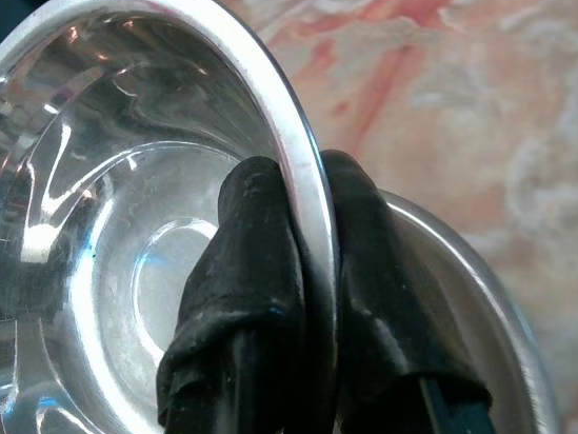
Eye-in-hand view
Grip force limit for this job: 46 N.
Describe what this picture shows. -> Two black gripper fingers pinch the rim of a shiny metal bowl, with another metal bowl partly behind it, above a pinkish, marbled surface.
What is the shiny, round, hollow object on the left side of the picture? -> It is a bowl.
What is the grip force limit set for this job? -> The grip force limit is 46 N.
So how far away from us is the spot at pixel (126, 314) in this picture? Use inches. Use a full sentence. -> Measured from the camera, the spot at pixel (126, 314) is 5.4 inches away.
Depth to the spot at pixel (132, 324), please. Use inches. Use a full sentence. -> Seen from the camera, the spot at pixel (132, 324) lies at a depth of 5.4 inches.
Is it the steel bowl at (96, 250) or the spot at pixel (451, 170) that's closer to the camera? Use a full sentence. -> Of the steel bowl at (96, 250) and the spot at pixel (451, 170), the camera is closer to the steel bowl at (96, 250).
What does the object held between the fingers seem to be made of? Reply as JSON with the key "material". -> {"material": "metal"}
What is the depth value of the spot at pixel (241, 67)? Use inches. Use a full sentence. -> The spot at pixel (241, 67) has a depth from the camera of 2.9 inches.
